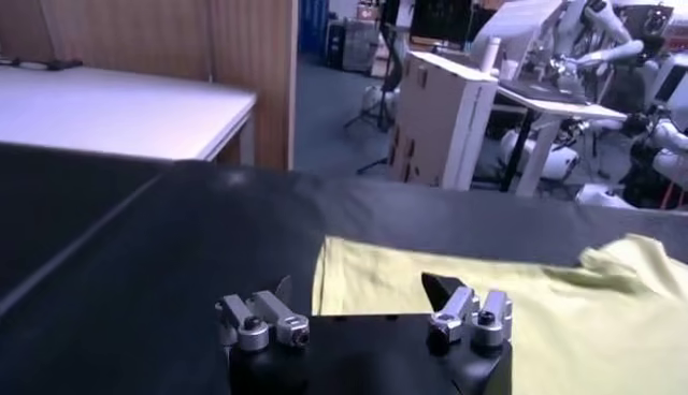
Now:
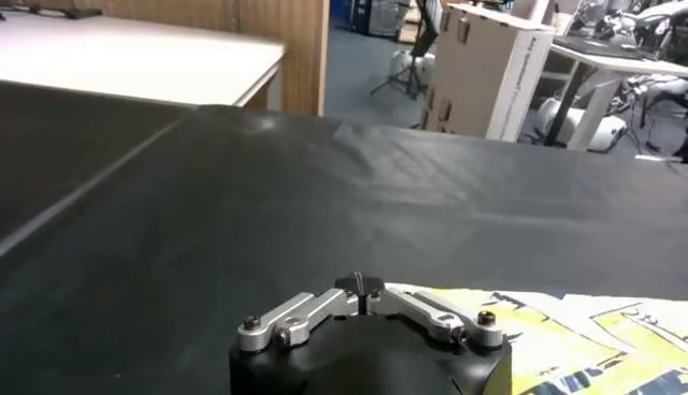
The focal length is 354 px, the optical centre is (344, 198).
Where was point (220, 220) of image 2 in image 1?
[195, 271]
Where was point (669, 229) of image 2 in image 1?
[565, 264]
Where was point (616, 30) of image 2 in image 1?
[561, 72]
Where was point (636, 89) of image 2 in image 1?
[580, 125]
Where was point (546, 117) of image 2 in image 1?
[507, 148]
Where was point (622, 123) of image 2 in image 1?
[575, 154]
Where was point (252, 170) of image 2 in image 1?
[222, 223]
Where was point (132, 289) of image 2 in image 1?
[121, 333]
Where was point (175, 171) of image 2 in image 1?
[155, 227]
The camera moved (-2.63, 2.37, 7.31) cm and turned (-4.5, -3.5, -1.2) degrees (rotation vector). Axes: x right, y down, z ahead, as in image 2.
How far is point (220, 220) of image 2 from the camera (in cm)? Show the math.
In image 1: (195, 271)
Lens distortion: small
With the camera's turn undone = (195, 271) rotated by (4.5, 3.5, 1.2) degrees = (220, 238)
Disparity in y = 238 − 220 = 18 px
Pixels from centre = 238 − 198 = 40 px
Depth = (focal length × move down − pixels from centre × move ahead) ÷ disparity = (354 × 2.37 − 40 × 7.31) ÷ 18 = (838.98 − 292.4) ÷ 18 = 546.58 ÷ 18 = 30.4 cm
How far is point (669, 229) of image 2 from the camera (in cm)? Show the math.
In image 1: (565, 264)
Lens distortion: small
With the camera's turn undone = (565, 264) rotated by (4.5, 3.5, 1.2) degrees = (592, 243)
Disparity in x = 592 − 669 = -77 px
Pixels from centre = 592 − 344 = 248 px
Depth = (focal length × move right − pixels from centre × move ahead) ÷ disparity = (354 × (-2.63) − 248 × 7.31) ÷ (-77) = (-931.02 − 1812.88) ÷ (-77) = -2743.9 ÷ (-77) = 35.6 cm
